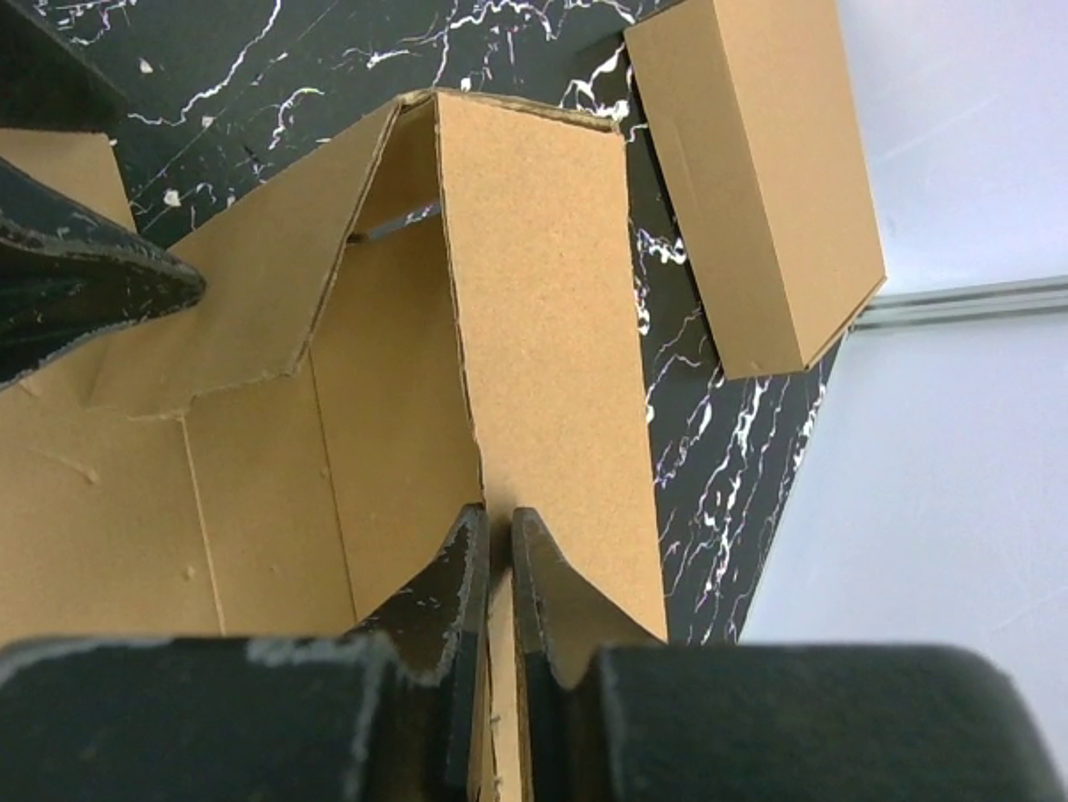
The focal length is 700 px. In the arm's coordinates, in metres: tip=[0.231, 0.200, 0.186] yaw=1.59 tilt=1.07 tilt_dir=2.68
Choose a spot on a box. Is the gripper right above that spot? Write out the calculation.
Box: at (742, 78)
Spot straight below the gripper: (225, 490)
Gap right in the picture ≈ 0.298 m
Gap up in the picture ≈ 0.247 m
Picture right, in the arm's axes = (cos(yaw), sin(yaw)) = (cos(1.59), sin(1.59)) = (-0.019, 1.000)
Picture up, in the arm's axes = (-sin(yaw), cos(yaw)) = (-1.000, -0.019)
Move = gap right × picture right + gap up × picture up = 0.298 × (-0.019, 1.000) + 0.247 × (-1.000, -0.019) = (-0.253, 0.293) m
New position = tip + move = (0.231, 0.200) + (-0.253, 0.293) = (-0.022, 0.493) m
Distance to move = √((-0.253)² + 0.293²) = 0.387 m
Lined up (within 0.02 m)? 0.387 ≥ 0.02, so no
